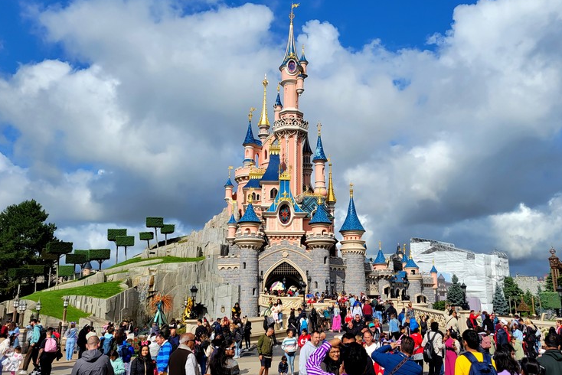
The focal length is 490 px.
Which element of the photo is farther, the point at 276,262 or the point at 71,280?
the point at 71,280

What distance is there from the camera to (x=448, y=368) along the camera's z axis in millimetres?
8104

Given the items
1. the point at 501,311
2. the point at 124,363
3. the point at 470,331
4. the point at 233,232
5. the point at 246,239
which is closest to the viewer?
the point at 470,331

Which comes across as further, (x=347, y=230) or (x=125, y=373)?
(x=347, y=230)

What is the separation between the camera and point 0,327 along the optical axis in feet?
92.2

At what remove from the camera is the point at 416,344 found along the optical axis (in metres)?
10.7

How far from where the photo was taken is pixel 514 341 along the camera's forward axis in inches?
496

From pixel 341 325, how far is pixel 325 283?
60.8 ft

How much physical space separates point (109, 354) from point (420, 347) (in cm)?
636

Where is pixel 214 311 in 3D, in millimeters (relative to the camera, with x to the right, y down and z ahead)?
(-5659, 10635, 41940)

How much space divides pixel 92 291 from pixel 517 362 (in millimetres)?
42147

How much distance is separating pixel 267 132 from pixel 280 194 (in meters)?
20.2

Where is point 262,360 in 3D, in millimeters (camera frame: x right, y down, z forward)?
(-444, 4088, 11620)

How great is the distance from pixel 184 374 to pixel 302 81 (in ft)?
174

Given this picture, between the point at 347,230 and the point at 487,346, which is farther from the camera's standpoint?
the point at 347,230

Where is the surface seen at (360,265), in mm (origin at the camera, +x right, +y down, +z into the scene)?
(7092, 6955, 43880)

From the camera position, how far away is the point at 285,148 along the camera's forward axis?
177 ft

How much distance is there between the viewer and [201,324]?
1658 cm

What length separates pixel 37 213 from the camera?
58022 millimetres

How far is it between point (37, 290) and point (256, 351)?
45559mm

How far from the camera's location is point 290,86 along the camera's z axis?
2159 inches

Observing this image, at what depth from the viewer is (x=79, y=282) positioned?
49.0 meters

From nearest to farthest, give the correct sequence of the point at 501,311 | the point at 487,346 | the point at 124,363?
1. the point at 487,346
2. the point at 124,363
3. the point at 501,311
